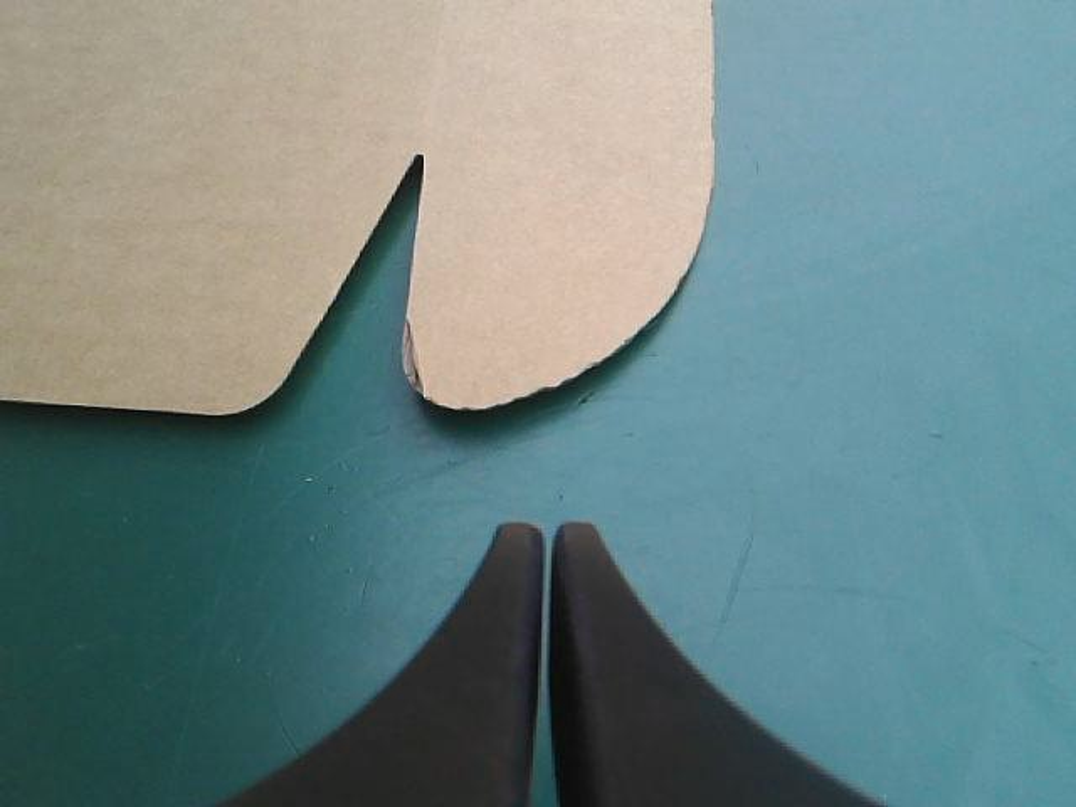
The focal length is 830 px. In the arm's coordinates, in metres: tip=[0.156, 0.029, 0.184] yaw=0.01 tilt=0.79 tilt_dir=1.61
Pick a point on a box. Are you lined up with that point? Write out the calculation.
Box: at (337, 167)
Spot straight below the gripper: (547, 641)
Error right in the picture ≈ -0.064 m
Error up in the picture ≈ 0.135 m
Picture right, in the arm's axes = (cos(yaw), sin(yaw)) = (cos(0.01), sin(0.01)) = (1.000, 0.010)
Picture up, in the arm's axes = (-sin(yaw), cos(yaw)) = (-0.010, 1.000)
Move = error right · picture right + error up · picture up = -0.064 · (1.000, 0.010) + 0.135 · (-0.010, 1.000) = (-0.065, 0.134) m
Target = tip + move = (0.156, 0.029) + (-0.065, 0.134) = (0.091, 0.163) m
Distance to move = √((-0.065)² + 0.134²) = 0.149 m
Lined up (within 0.02 m)? 0.149 ≥ 0.02, so no
